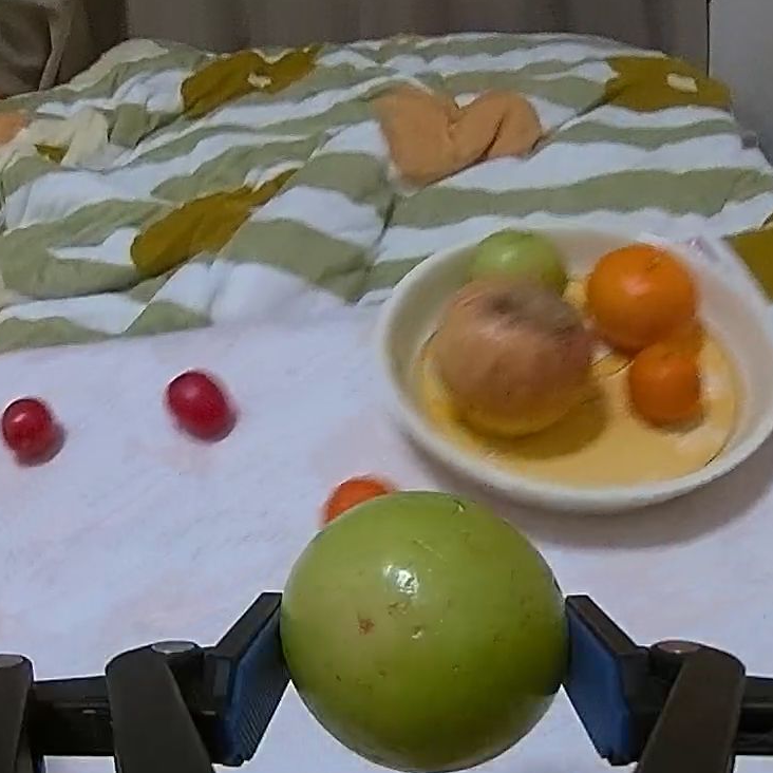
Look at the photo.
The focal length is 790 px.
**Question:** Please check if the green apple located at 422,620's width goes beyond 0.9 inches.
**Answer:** yes

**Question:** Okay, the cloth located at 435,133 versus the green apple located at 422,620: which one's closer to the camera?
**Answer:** the green apple

